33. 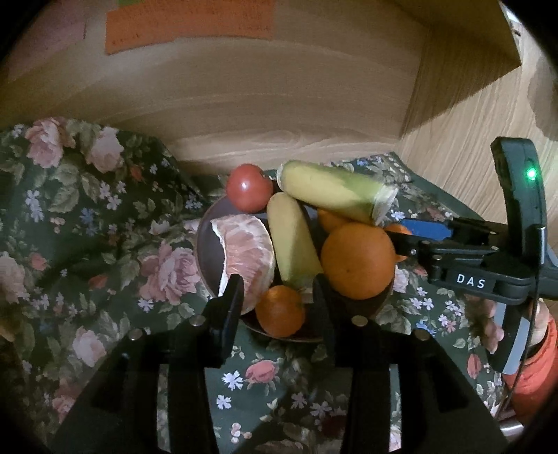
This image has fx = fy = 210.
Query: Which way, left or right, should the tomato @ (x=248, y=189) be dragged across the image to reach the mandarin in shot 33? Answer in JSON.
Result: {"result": "right"}
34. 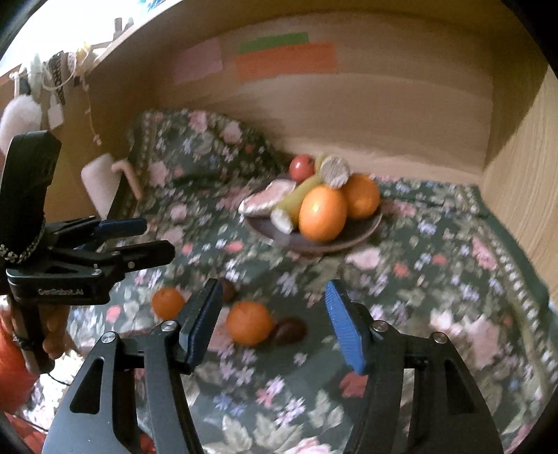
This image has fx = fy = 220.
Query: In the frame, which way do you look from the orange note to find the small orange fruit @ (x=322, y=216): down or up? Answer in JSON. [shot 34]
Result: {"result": "down"}
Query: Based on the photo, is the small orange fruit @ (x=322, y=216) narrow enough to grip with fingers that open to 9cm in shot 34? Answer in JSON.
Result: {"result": true}
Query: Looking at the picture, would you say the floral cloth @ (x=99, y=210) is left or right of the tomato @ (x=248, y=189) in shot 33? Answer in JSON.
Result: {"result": "left"}
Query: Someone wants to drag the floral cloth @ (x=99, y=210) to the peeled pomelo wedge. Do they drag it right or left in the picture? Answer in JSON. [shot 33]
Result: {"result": "right"}
